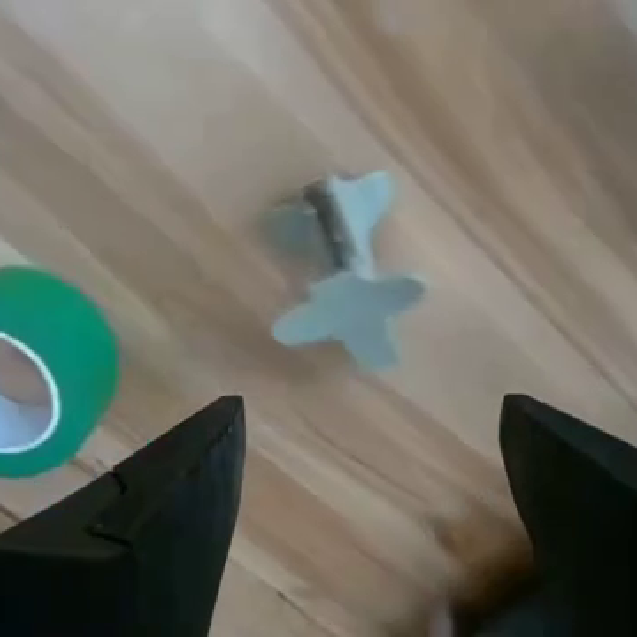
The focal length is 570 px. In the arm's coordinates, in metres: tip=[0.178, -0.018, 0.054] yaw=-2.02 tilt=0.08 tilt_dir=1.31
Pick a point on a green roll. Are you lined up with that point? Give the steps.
Green roll: at (0, 374)
Where the gripper would land: (378, 298)
Error right in the picture ~ -0.128 m
Error up in the picture ~ -0.031 m
Picture right, in the arm's axes = (cos(yaw), sin(yaw)) = (cos(-2.02), sin(-2.02)) = (-0.434, -0.901)
Picture up, in the arm's axes = (-sin(yaw), cos(yaw)) = (0.901, -0.434)
Move = error right * picture right + error up * picture up = -0.128 * (-0.434, -0.901) + (-0.031) * (0.901, -0.434) = (0.028, 0.129) m
Goal = tip + move = (0.178, -0.018) + (0.028, 0.129) = (0.206, 0.111) m
Length of the move = sqrt(0.028**2 + 0.129**2) = 0.132 m
Lined up (within 0.02 m)? 0.132 >= 0.02, so no
